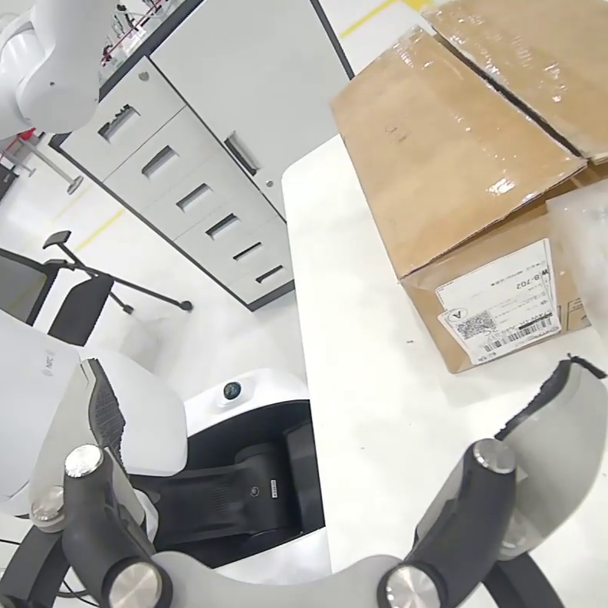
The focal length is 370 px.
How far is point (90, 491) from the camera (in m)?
0.078
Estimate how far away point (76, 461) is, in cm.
8.4
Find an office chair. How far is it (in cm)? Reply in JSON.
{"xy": [83, 309], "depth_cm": 135.2}
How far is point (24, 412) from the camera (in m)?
0.397
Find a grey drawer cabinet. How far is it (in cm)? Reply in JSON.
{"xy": [205, 164], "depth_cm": 97.5}
